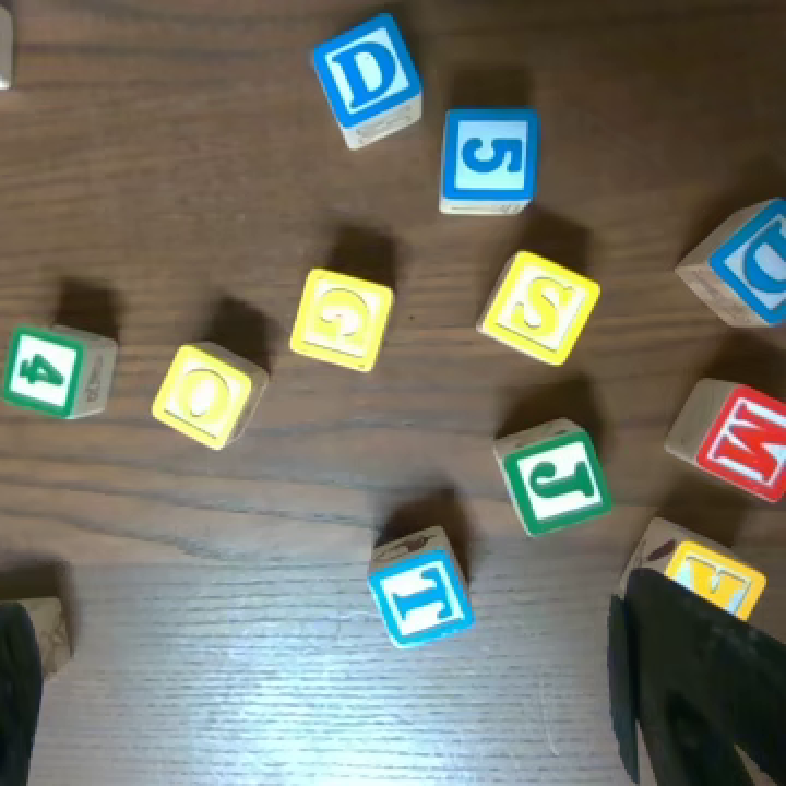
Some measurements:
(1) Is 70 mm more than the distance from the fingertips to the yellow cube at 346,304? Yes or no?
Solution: no
